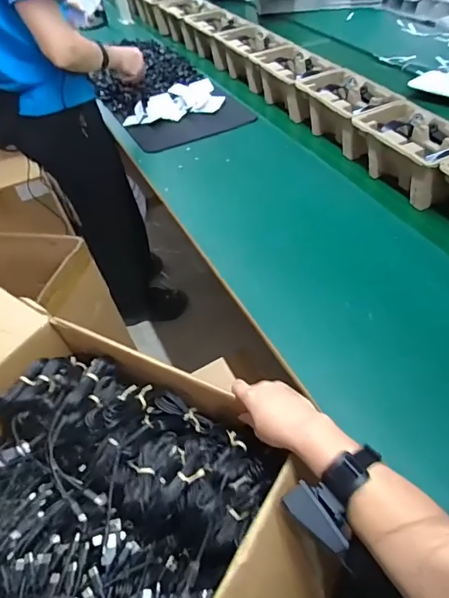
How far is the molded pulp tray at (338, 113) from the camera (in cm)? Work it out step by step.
Edges: (297, 85), (400, 99)
Real size ≈ 24.3 cm
Size in the image = √((400 − 297)² + (99 − 85)²) = 104 px
Focal length ≈ 450 px
Depth = focal length × real size / size in the image = 450 × 24.3 / 104 = 105.1 cm
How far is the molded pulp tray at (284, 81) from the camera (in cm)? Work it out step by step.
Edges: (252, 57), (338, 67)
Real size ≈ 22.6 cm
Size in the image = √((338 − 252)² + (67 − 57)²) = 87 px
Depth = focal length × real size / size in the image = 450 × 22.6 / 87 = 116.9 cm
